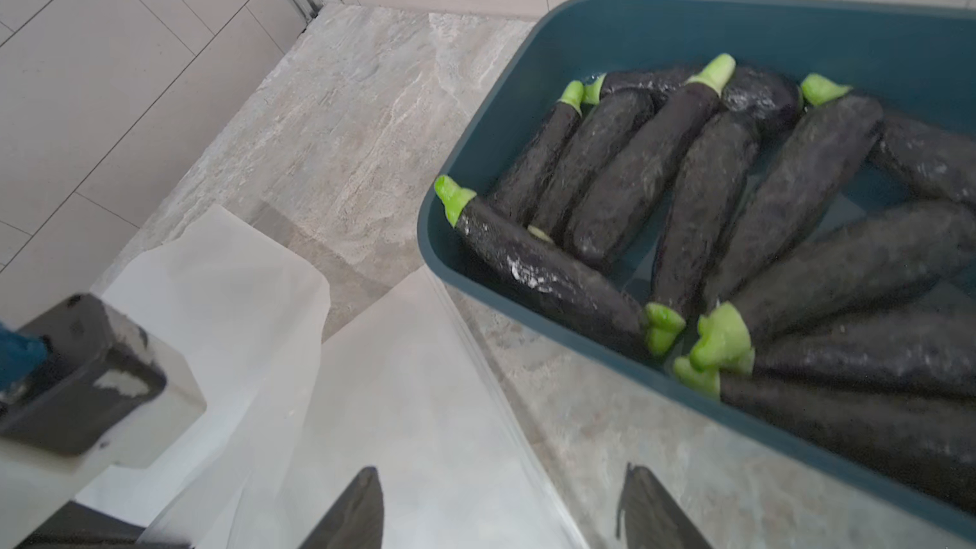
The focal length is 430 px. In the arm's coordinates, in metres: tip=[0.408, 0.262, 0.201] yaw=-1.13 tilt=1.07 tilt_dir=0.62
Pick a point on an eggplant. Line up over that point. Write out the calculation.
Eggplant: at (709, 182)
Going straight down, the gripper lands at: (601, 521)
Gap right in the image ≈ 0.091 m
Gap up in the image ≈ 0.165 m
Image right, in the arm's axes = (cos(yaw), sin(yaw)) = (cos(-1.13), sin(-1.13)) = (0.427, -0.904)
Image up, in the arm's axes = (-sin(yaw), cos(yaw)) = (0.904, 0.427)
Move = gap right * image right + gap up * image up = 0.091 * (0.427, -0.904) + 0.165 * (0.904, 0.427) = (0.188, -0.012) m
New position = tip + move = (0.408, 0.262) + (0.188, -0.012) = (0.596, 0.250) m
Distance to move = sqrt(0.188^2 + (-0.012)^2) = 0.188 m
Lined up to begin with (within 0.02 m)? 0.188 >= 0.02, so no
